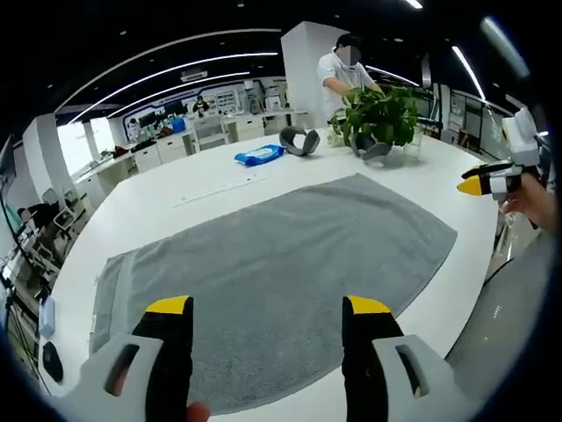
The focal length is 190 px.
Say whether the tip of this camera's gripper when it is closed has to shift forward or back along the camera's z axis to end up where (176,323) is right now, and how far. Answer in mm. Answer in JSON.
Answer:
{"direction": "back", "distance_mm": 53}

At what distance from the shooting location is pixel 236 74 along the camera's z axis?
4.688 metres

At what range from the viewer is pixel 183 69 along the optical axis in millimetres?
3882

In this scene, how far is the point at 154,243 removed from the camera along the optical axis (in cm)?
33.7

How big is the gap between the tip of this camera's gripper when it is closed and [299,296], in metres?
0.114

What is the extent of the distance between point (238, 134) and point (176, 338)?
2811 millimetres

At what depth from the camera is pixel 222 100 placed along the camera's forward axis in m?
5.032

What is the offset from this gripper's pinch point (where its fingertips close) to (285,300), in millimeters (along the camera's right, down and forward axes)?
(17, 58, 93)

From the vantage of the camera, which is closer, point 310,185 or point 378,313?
point 378,313

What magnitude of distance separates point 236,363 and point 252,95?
12.552 ft

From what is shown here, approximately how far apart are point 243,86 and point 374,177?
6.212m

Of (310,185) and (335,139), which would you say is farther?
(335,139)

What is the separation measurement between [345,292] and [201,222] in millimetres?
312

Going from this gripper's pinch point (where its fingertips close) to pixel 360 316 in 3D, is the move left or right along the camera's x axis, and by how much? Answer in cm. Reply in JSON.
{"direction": "right", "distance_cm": 4.9}

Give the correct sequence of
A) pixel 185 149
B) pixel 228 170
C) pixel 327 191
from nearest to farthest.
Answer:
1. pixel 327 191
2. pixel 228 170
3. pixel 185 149

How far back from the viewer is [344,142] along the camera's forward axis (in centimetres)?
66.1

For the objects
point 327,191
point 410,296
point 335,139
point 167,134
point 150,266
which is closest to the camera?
point 410,296

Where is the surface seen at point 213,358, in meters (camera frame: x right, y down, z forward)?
(-0.068, 0.162, 0.154)

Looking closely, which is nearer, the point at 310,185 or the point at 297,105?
the point at 310,185

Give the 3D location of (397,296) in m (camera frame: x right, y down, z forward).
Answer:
(0.164, 0.110, 0.190)

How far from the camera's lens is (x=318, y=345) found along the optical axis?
6.34 inches

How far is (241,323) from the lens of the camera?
0.637 feet

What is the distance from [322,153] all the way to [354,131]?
15.9 cm

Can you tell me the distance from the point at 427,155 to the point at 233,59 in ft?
19.923

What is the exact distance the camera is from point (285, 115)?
366.6cm

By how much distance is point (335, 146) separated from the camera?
755 millimetres

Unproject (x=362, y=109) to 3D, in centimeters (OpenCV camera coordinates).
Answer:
(32.7, -38.9, 55.7)
